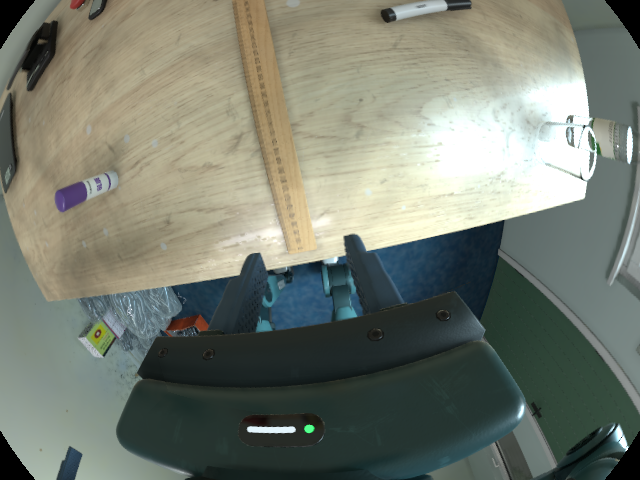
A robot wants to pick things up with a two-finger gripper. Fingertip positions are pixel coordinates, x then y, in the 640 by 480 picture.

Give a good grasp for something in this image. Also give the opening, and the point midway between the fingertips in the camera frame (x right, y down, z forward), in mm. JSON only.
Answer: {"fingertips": [[74, 173], [83, 212]], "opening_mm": 47, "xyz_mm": [-267, -52, 140]}

